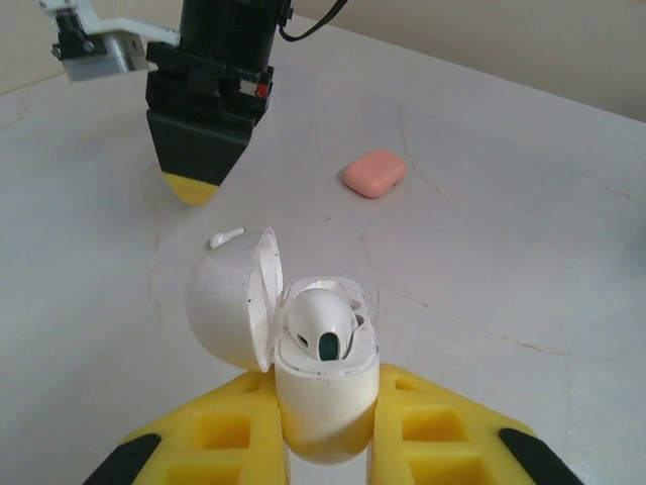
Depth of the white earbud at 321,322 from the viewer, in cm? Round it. 7 cm or so.
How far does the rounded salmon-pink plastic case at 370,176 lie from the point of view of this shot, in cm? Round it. Roughly 36 cm from the viewpoint.
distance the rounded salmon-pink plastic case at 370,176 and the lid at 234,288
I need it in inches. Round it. That's roughly 12 in.
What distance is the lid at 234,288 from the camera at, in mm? Its depth is about 71 mm.
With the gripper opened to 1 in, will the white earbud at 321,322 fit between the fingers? yes
